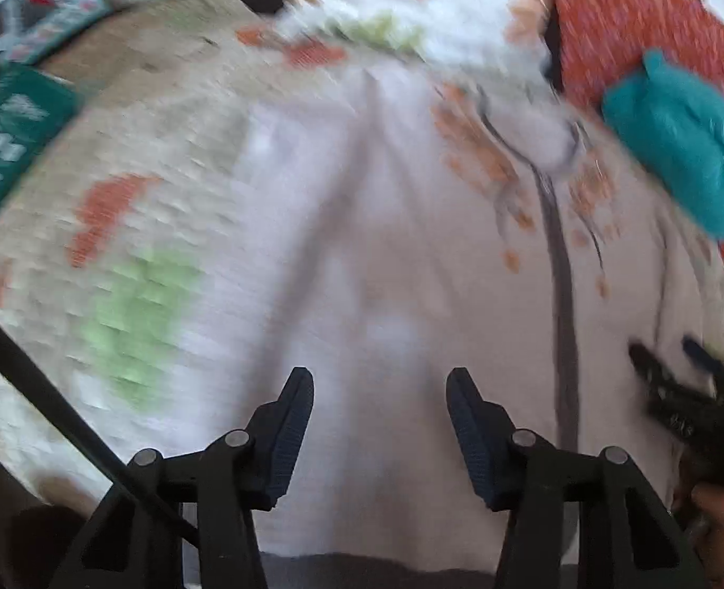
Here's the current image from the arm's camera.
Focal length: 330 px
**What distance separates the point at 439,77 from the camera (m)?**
Close to 0.337 m.

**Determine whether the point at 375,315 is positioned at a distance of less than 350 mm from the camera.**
Yes

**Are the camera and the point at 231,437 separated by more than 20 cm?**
No

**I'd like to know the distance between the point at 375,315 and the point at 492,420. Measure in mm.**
The distance is about 104 mm.

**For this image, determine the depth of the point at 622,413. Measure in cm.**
About 16.2 cm from the camera.

